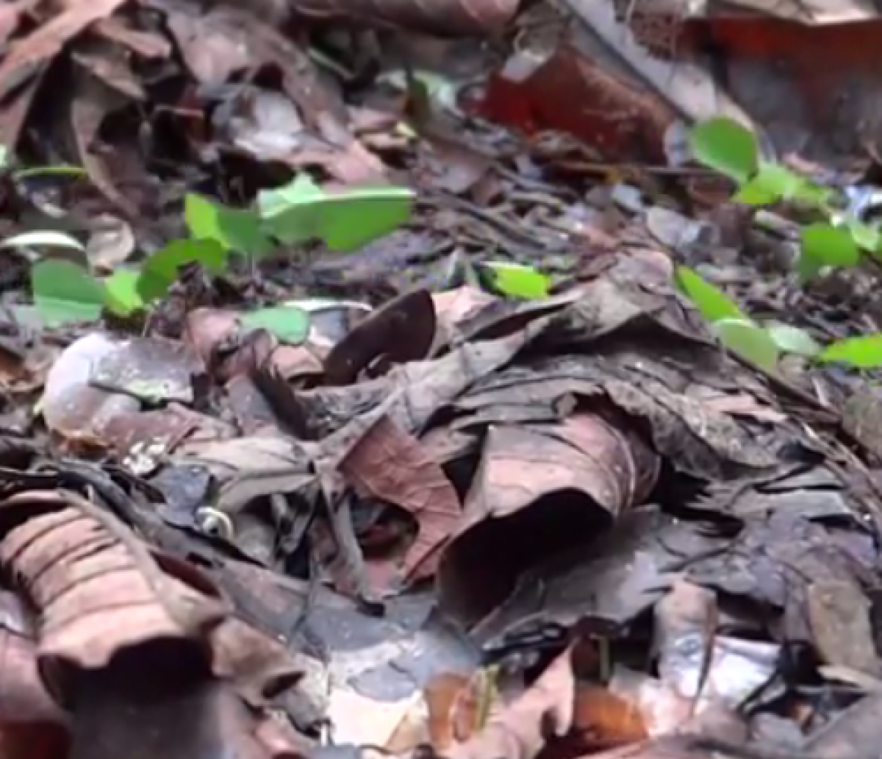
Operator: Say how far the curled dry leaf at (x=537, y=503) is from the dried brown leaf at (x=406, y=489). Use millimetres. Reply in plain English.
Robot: 45 mm or so.
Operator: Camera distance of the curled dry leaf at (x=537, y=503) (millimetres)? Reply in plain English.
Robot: It's about 656 mm away.
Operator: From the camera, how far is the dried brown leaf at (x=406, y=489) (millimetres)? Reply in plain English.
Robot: Maybe 689 mm.
